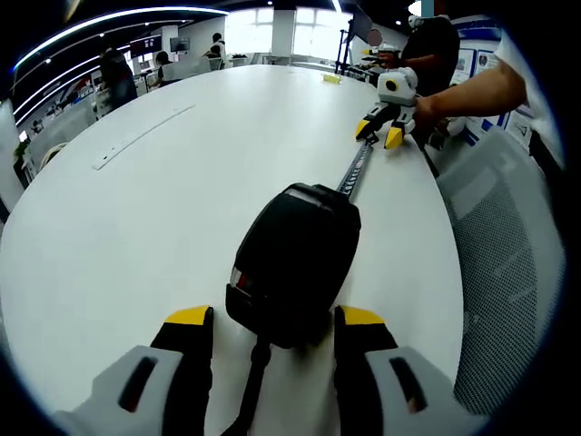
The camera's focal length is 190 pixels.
depth reading for the spot at (189,96): 47 cm
depth excess of the spot at (286,60) over the spot at (292,95): 321 cm
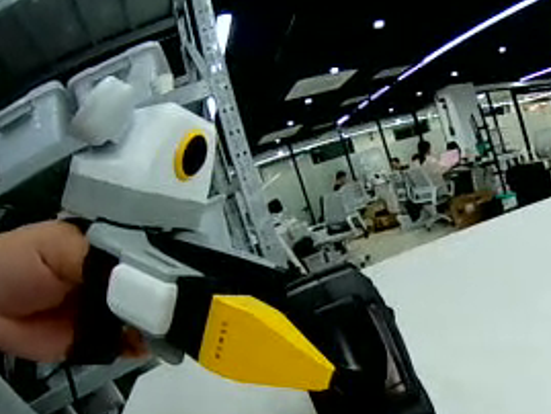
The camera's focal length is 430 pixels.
depth reading for the tape measure at pixel (377,386): 15 cm
depth excess of the spot at (369,167) over the spot at (406,333): 527 cm
